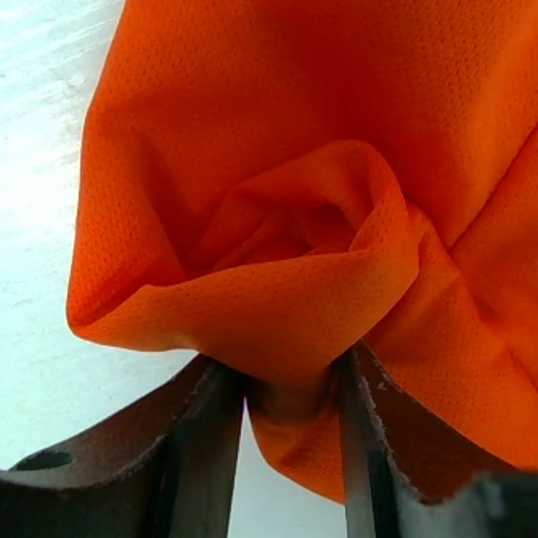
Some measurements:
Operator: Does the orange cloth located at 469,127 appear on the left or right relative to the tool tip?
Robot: right
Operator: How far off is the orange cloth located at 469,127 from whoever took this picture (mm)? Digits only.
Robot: 135
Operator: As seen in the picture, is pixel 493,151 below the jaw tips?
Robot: no
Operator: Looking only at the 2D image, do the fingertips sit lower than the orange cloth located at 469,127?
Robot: yes
